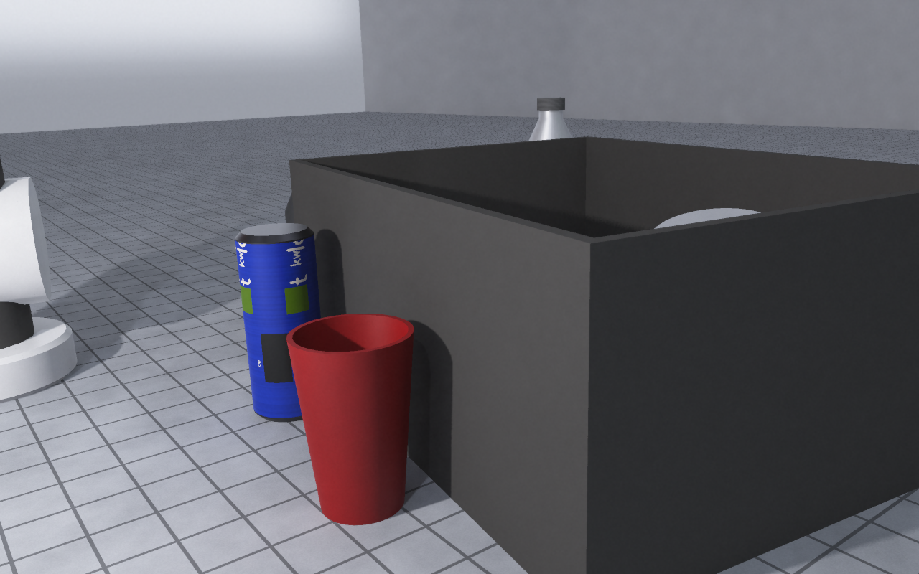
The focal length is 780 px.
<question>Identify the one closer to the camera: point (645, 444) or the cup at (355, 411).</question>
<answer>point (645, 444)</answer>
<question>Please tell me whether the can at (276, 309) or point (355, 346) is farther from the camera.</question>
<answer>can at (276, 309)</answer>
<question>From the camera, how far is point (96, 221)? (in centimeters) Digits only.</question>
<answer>139.5</answer>
